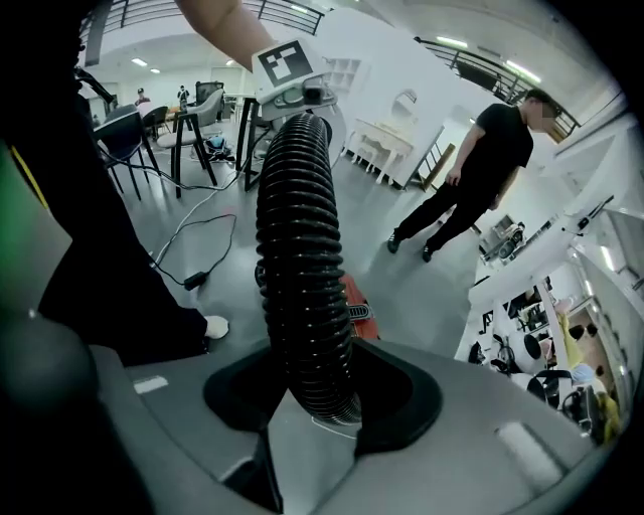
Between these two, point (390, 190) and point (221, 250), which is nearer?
point (221, 250)

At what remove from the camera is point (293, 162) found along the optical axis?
7.7cm

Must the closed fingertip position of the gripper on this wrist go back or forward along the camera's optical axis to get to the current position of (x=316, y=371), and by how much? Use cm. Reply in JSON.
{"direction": "back", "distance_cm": 3.8}

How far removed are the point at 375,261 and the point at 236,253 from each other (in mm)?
942

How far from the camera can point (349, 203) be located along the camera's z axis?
1.503m

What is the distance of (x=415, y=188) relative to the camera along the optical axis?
2805mm

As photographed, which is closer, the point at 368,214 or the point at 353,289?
the point at 353,289

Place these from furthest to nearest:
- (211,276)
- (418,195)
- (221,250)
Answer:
(418,195) > (221,250) > (211,276)

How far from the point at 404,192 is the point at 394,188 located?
19.2 centimetres

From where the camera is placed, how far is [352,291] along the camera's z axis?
0.391m

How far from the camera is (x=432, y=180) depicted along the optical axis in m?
2.865

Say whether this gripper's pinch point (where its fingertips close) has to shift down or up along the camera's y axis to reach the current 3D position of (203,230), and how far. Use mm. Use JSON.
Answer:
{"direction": "up", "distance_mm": 254}

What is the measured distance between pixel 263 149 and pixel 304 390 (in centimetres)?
225.2

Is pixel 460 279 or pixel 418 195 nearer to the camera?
pixel 460 279

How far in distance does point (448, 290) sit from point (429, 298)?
355 millimetres

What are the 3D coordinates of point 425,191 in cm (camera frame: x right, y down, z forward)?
(241.0, -164.8, 297.4)

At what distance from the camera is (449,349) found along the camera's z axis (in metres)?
0.803

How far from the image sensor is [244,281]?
2.428 ft

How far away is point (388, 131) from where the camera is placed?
1.654m

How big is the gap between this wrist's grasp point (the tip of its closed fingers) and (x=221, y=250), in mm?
904

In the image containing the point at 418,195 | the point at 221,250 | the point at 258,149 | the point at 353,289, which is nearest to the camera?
the point at 353,289

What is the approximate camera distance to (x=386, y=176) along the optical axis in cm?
233.8

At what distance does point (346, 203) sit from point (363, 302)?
1.312m

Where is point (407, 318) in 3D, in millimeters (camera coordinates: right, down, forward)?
(550, 367, 879)

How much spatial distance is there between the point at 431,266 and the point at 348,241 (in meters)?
0.890

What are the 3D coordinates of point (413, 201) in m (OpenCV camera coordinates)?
(1.508, -1.001, 2.207)

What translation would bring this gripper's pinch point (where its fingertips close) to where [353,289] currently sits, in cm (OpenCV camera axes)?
(9.1, 2.0, 29.0)
